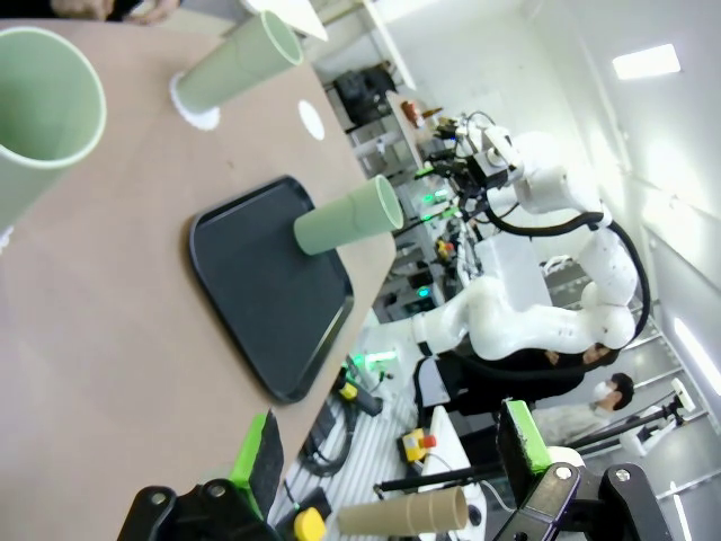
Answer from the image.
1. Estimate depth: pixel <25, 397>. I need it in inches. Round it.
8 inches, roughly.
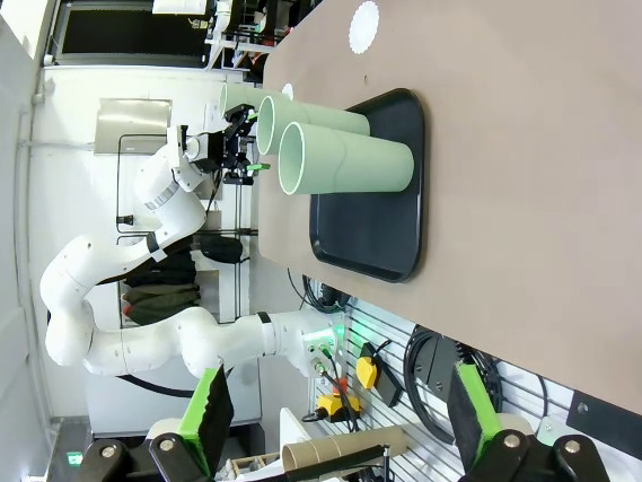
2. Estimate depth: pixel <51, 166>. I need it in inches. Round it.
144 inches, roughly.
